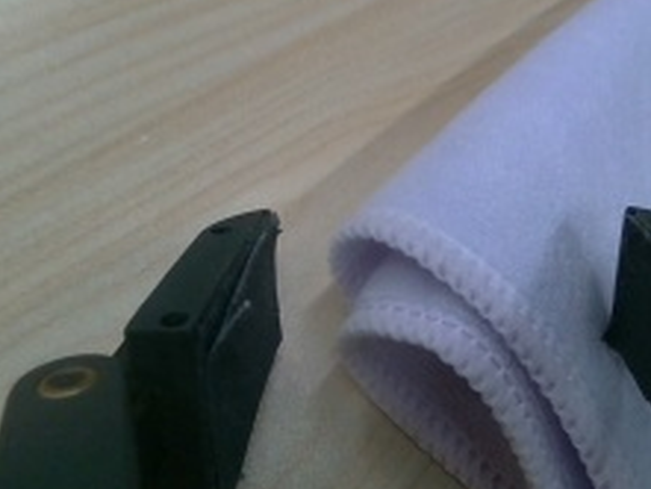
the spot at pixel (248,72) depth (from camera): 141 mm
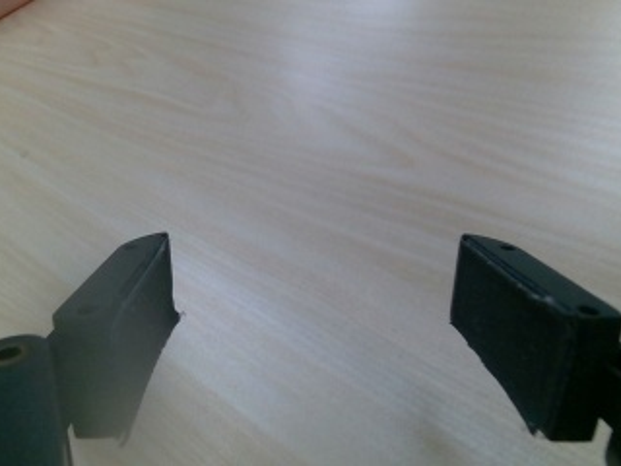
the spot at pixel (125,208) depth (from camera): 204 mm
